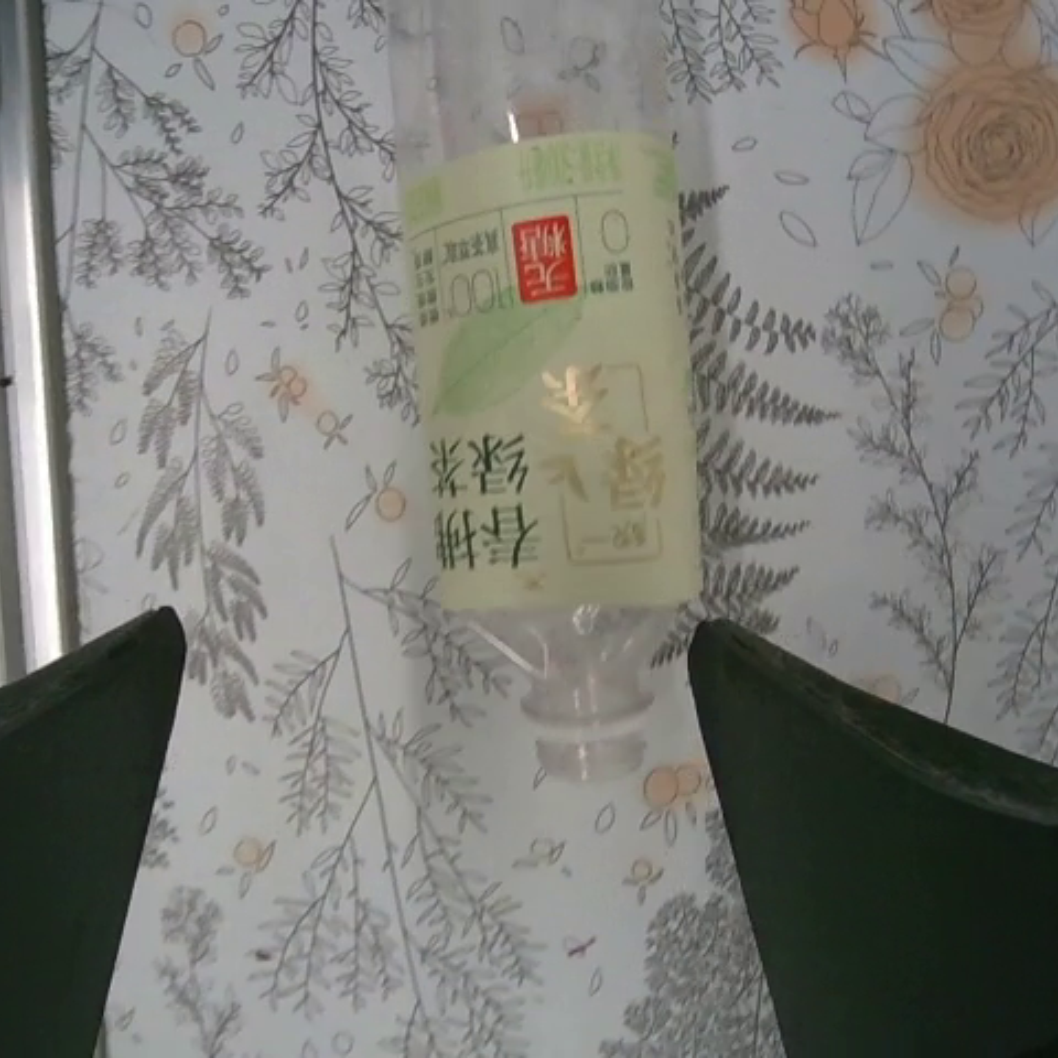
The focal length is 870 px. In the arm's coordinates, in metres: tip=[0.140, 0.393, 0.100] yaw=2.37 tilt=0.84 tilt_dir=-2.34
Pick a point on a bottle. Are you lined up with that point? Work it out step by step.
Bottle: pixel (532, 104)
Spot straight below the gripper: (440, 600)
Gap right in the image ≈ 0.019 m
Gap up in the image ≈ 0.107 m
Image right, in the arm's axes = (cos(yaw), sin(yaw)) = (cos(2.37), sin(2.37)) = (-0.717, 0.697)
Image up, in the arm's axes = (-sin(yaw), cos(yaw)) = (-0.697, -0.717)
Move = gap right * image right + gap up * image up = 0.019 * (-0.717, 0.697) + 0.107 * (-0.697, -0.717) = (-0.088, -0.063) m
New position = tip + move = (0.140, 0.393) + (-0.088, -0.063) = (0.052, 0.330) m
Length of the move = sqrt((-0.088)^2 + (-0.063)^2) = 0.108 m
Lined up (within 0.02 m)? 0.108 >= 0.02, so no
